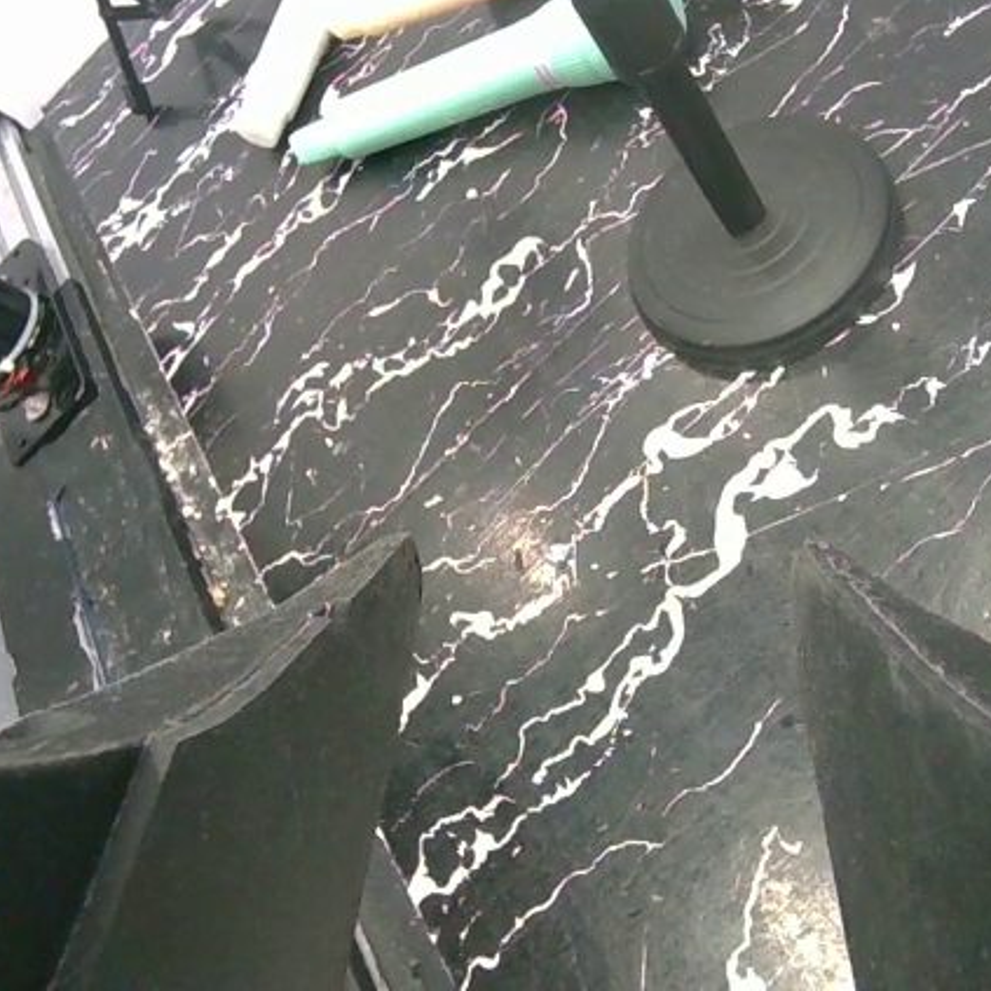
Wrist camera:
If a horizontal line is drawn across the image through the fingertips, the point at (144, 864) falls below it.
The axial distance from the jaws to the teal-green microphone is 33.3cm.
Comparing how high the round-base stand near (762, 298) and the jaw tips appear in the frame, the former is higher.
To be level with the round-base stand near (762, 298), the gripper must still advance 17.6cm.
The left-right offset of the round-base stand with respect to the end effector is 5.7cm right.
